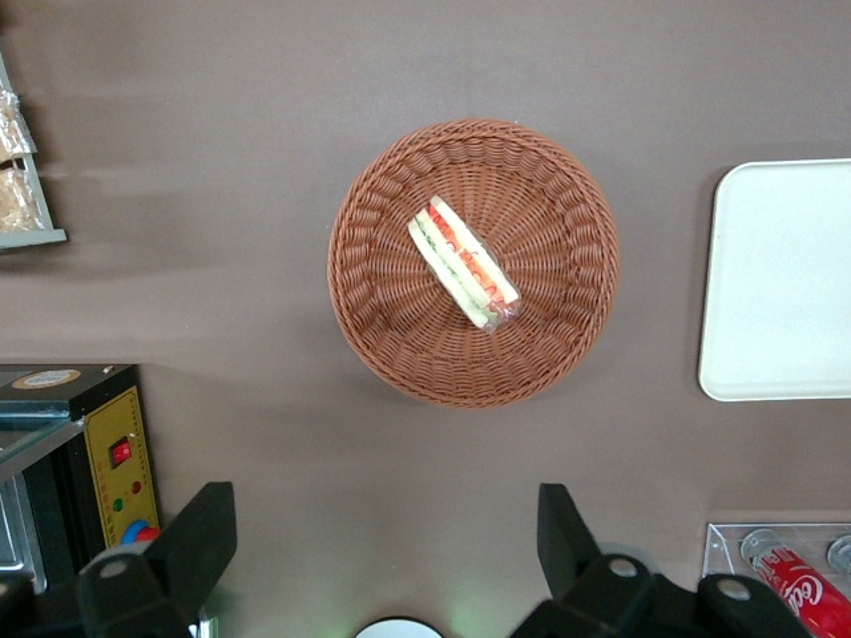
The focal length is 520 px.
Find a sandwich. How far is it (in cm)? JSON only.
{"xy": [460, 262], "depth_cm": 48.4}
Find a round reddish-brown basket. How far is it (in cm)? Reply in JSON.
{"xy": [564, 234], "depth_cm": 55.1}
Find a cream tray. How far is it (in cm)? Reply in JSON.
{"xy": [783, 279], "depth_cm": 56.7}
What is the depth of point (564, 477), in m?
0.635
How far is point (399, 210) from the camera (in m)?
0.552
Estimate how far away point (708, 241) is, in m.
0.561
